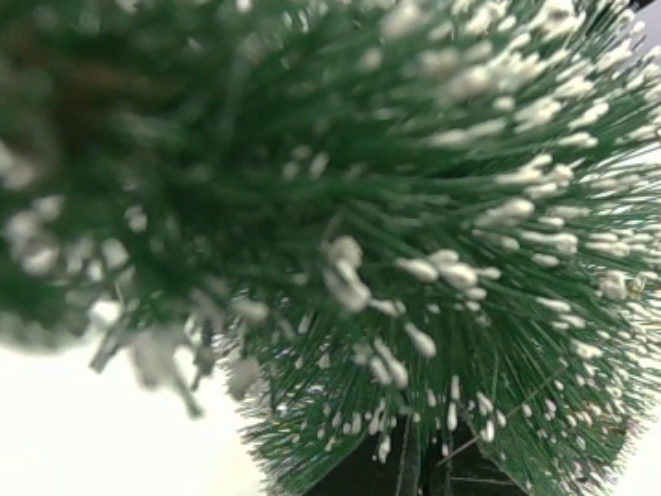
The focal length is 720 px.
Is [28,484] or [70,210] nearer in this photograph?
[70,210]

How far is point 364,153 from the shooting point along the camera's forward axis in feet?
0.29

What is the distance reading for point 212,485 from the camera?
1.335 feet

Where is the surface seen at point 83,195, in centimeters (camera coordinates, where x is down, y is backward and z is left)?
(-0.5, -8.2, 2.6)

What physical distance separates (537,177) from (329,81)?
2.9 cm

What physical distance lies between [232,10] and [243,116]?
11mm

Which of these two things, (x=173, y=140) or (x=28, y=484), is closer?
(x=173, y=140)

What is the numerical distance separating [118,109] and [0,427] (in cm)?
41.1

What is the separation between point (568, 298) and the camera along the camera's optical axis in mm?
105

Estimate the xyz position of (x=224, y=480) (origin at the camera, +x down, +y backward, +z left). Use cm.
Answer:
(13.3, -41.0, 6.0)

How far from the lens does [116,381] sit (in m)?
0.46

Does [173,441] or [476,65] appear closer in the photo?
[476,65]

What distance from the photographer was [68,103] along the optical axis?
81 millimetres

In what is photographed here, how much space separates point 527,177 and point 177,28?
1.78 inches

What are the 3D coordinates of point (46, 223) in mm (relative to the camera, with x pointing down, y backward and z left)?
(-2, -82, 30)

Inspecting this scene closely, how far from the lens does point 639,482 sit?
40.8 centimetres

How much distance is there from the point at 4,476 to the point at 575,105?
408 mm

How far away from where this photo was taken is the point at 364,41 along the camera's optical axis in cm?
8.7

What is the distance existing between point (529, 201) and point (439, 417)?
0.04 metres

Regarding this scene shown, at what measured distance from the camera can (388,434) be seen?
11.2cm

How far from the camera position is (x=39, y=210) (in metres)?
0.08
